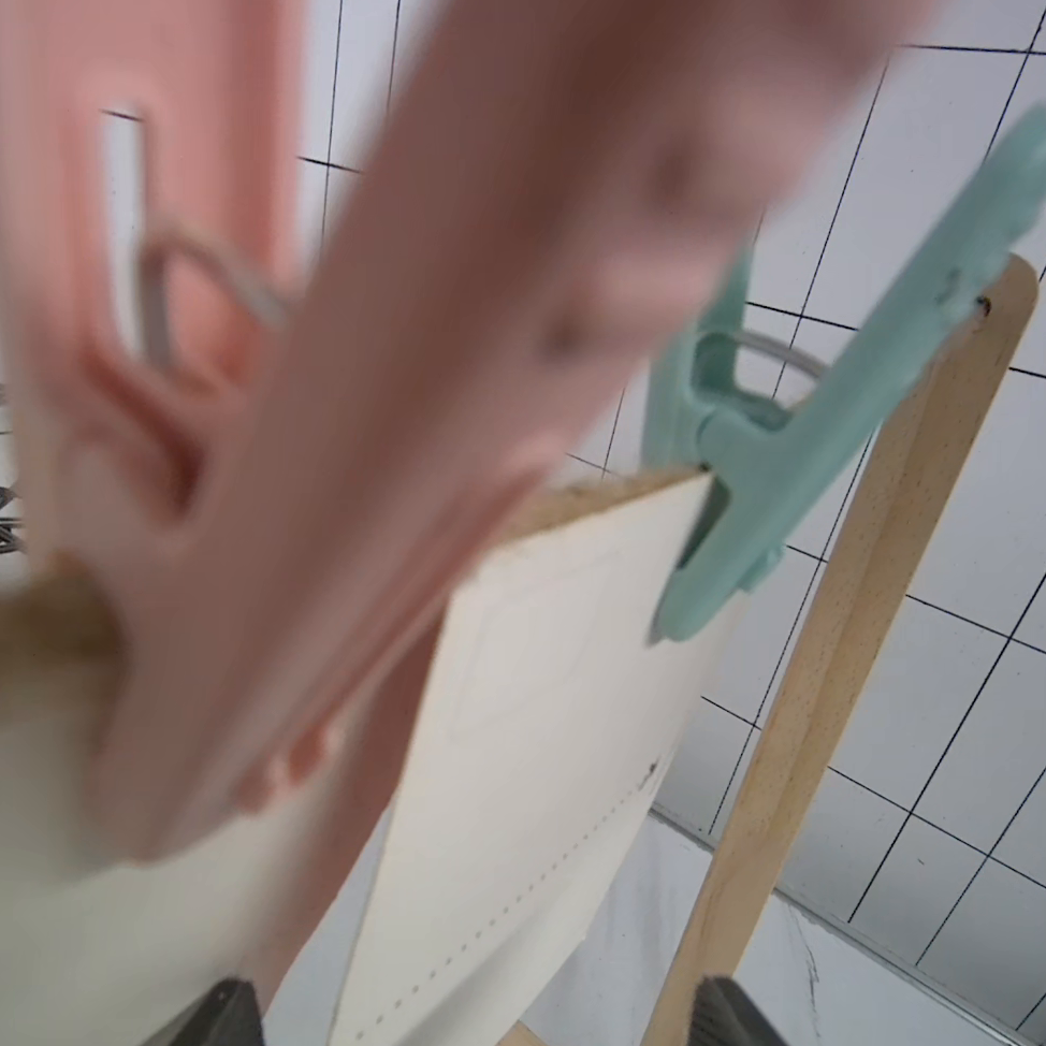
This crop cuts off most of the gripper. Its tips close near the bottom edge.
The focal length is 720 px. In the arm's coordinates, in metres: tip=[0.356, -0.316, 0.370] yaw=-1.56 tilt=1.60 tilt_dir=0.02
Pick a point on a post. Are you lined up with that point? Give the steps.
Post: at (845, 679)
Going straight down, the gripper lands: below the picture
Offset right in the picture ≈ 0.149 m
Offset up in the picture ≈ 0.164 m
Picture right, in the arm's axes = (cos(yaw), sin(yaw)) = (cos(-1.56), sin(-1.56)) = (0.011, -1.000)
Picture up, in the arm's axes = (-sin(yaw), cos(yaw)) = (1.000, 0.011)
Move = offset right × picture right + offset up × picture up = 0.149 × (0.011, -1.000) + 0.164 × (1.000, 0.011) = (0.166, -0.147) m
Target = tip + move = (0.356, -0.316) + (0.166, -0.147) = (0.522, -0.463) m
Distance to move = √(0.166² + (-0.147)²) = 0.222 m
Lined up (within 0.02 m)? 0.222 ≥ 0.02, so no
